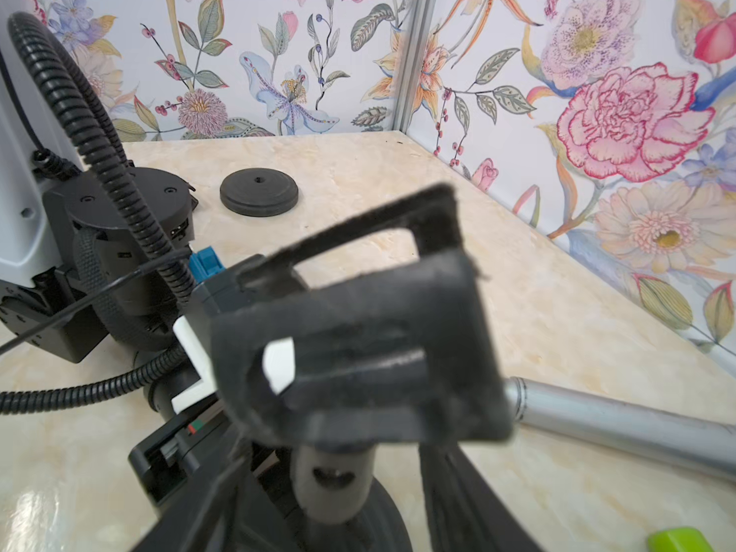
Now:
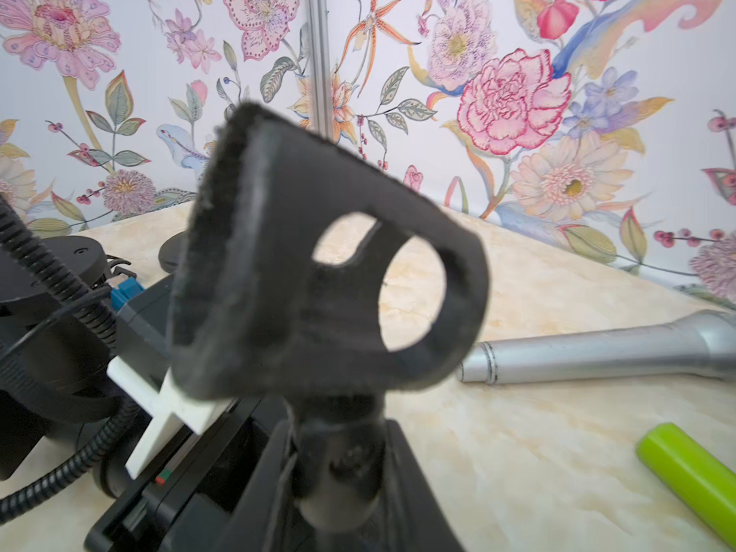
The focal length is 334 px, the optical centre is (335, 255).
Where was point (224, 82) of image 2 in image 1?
[317, 19]
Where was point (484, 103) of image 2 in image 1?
[595, 115]
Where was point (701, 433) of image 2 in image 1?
[724, 546]
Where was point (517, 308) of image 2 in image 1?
[561, 349]
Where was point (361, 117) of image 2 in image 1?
[449, 91]
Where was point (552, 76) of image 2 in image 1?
[690, 106]
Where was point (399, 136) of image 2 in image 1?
[486, 123]
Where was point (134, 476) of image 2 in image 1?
[176, 411]
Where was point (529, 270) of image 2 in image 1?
[587, 312]
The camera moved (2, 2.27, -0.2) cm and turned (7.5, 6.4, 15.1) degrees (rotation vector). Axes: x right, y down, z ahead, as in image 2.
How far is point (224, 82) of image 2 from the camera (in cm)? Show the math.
Match in image 1: (317, 19)
Lens distortion: small, but non-square pixels can throw off triangulation
Depth by eye ≈ 67.5 cm
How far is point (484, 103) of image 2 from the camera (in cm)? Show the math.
Match in image 1: (595, 115)
Lens distortion: small, but non-square pixels can throw off triangulation
Depth by eye ≈ 50.3 cm
